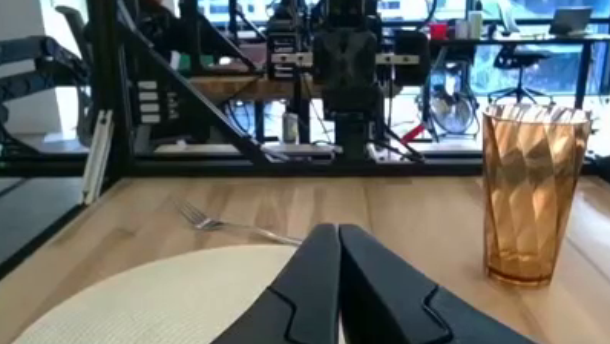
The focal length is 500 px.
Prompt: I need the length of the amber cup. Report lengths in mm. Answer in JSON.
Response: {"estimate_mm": 163}

